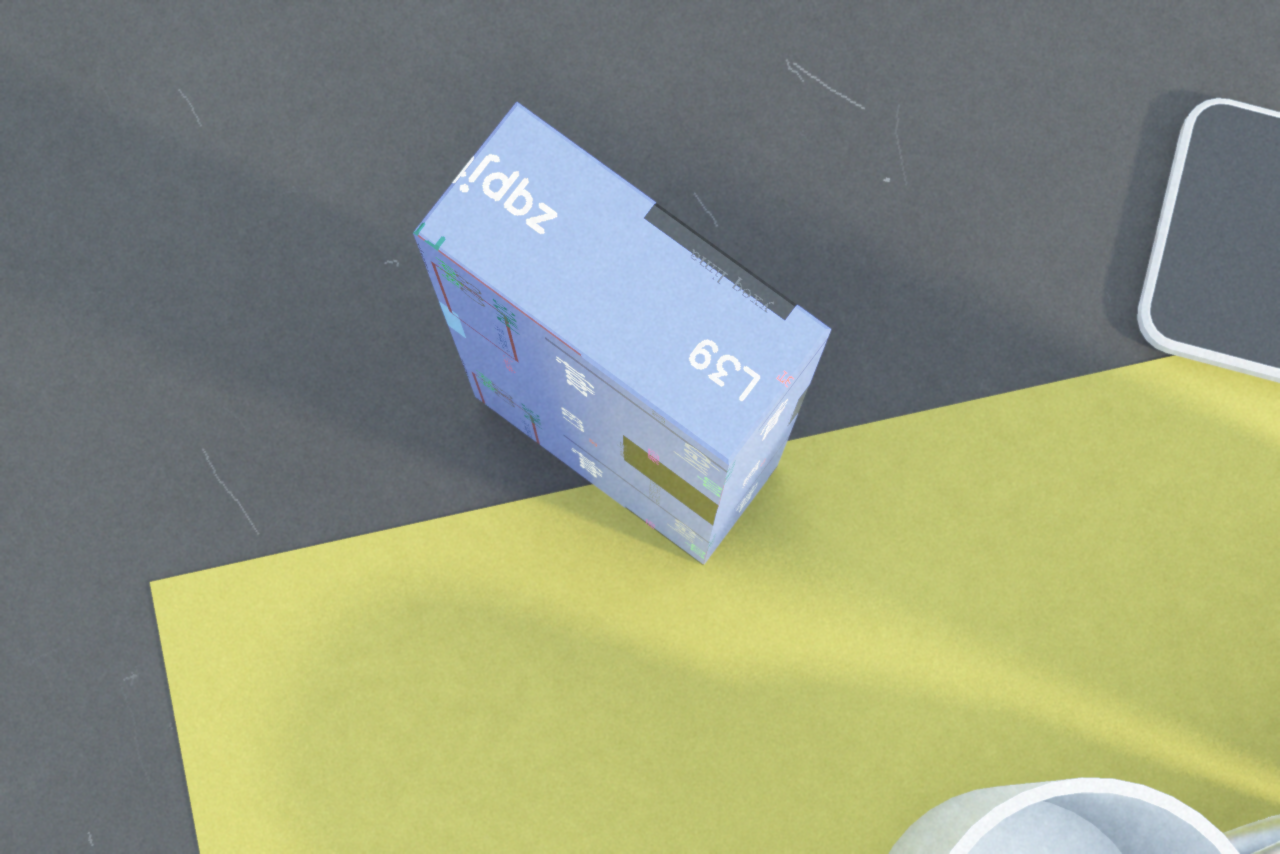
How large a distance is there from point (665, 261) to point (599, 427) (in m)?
0.075

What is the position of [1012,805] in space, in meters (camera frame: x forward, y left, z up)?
(0.487, -0.082, -0.084)

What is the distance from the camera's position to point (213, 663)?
60.3cm

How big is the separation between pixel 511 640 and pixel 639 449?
12.5cm

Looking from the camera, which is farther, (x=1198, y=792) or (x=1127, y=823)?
(x=1198, y=792)

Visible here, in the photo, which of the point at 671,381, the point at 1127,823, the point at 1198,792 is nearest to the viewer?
the point at 671,381

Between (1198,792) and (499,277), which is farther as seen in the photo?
(1198,792)

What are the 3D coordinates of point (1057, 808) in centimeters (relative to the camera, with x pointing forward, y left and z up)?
(59.2, -11.2, -10.2)

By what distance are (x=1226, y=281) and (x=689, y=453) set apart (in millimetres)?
225

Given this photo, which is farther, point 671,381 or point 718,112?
point 718,112

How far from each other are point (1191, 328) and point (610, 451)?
0.597 feet

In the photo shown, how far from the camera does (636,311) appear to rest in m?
0.441

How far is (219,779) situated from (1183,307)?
29.5 centimetres

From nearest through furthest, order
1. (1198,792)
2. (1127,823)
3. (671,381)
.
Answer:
(671,381), (1127,823), (1198,792)

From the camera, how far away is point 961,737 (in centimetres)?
60.0

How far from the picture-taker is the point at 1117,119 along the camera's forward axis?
2.073 ft

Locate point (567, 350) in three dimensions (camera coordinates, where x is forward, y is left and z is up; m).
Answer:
(0.444, 0.015, 0.015)

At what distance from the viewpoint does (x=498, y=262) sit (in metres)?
0.442

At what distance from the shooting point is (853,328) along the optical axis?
2.037ft

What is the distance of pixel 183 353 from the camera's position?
2.032 ft

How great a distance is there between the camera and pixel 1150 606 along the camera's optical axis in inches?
23.86

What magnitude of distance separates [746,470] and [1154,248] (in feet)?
0.592

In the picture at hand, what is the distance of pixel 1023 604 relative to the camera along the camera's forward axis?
60.6 centimetres
